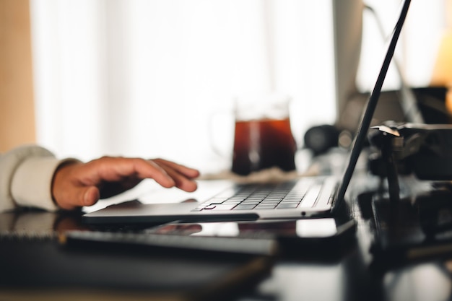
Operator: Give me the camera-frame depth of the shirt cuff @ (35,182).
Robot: 68.6 centimeters
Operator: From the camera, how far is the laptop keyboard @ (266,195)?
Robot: 64.1 centimeters
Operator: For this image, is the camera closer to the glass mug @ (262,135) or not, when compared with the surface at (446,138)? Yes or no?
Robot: No
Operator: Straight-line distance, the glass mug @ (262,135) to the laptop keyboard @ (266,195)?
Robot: 26.6 centimeters
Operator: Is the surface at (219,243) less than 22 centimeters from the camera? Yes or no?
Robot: No
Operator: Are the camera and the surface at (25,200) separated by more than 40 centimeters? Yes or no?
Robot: Yes
